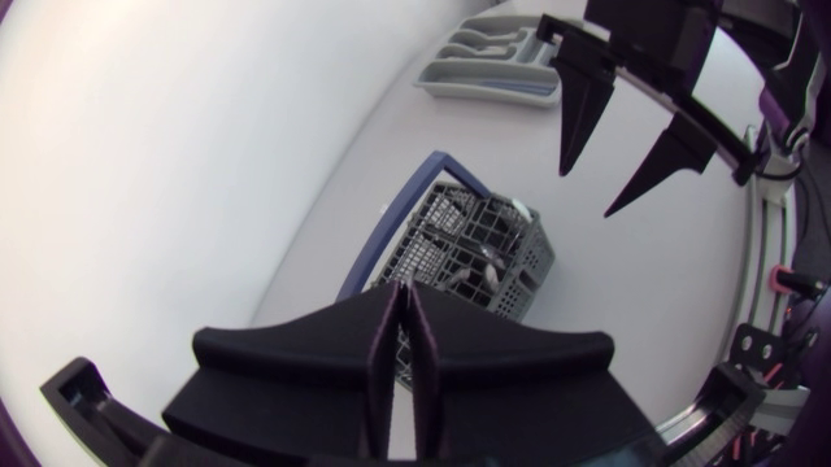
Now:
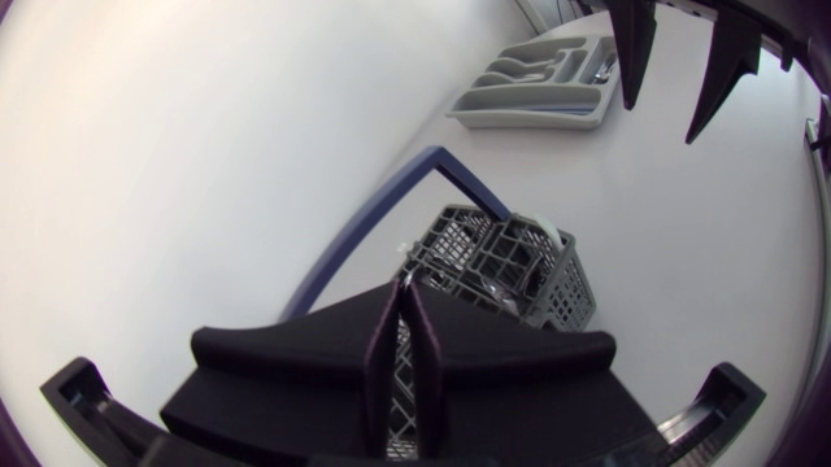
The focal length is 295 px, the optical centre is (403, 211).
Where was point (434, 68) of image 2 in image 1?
[396, 34]
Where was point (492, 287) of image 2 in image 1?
[484, 249]
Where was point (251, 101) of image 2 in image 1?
[223, 81]
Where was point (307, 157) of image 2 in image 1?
[281, 130]
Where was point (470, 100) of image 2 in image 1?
[434, 70]
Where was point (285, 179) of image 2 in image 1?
[262, 153]
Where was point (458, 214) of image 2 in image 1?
[447, 191]
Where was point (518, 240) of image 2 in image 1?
[498, 214]
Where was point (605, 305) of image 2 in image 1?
[564, 259]
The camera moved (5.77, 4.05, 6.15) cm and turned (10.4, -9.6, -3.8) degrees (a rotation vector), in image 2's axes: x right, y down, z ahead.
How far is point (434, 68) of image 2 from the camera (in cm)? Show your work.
Match in image 1: (396, 34)
Lens distortion: too large to triangulate
Estimated depth ≈ 82.7 cm
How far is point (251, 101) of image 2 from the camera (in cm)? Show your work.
Match in image 1: (223, 81)
Lens distortion: too large to triangulate
Estimated depth ≈ 59.4 cm
